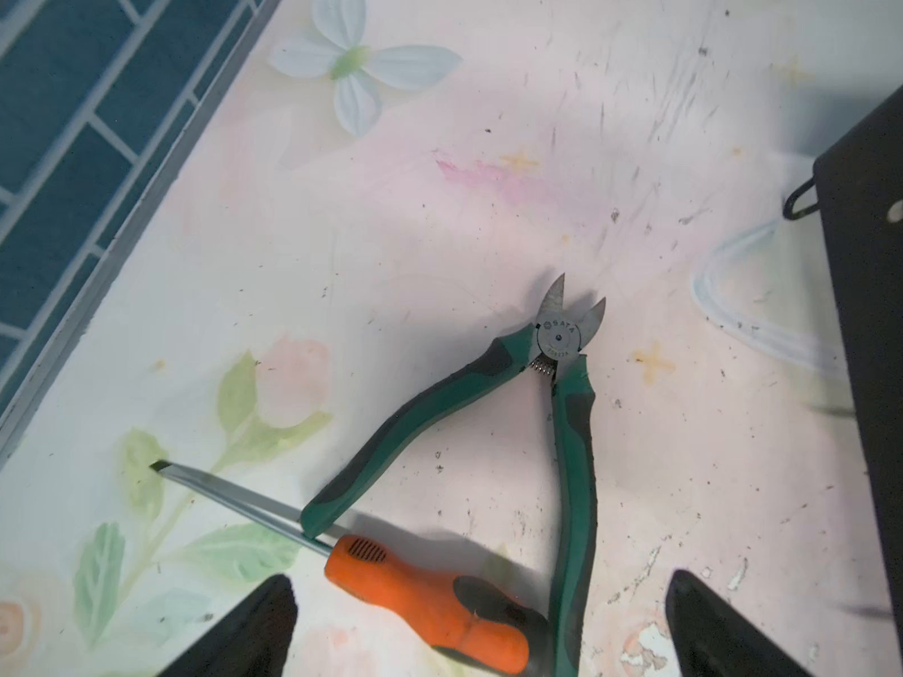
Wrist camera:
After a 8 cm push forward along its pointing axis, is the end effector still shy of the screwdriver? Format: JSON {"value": false}
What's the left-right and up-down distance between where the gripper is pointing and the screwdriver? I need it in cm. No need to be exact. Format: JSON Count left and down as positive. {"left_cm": 1, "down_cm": 6}
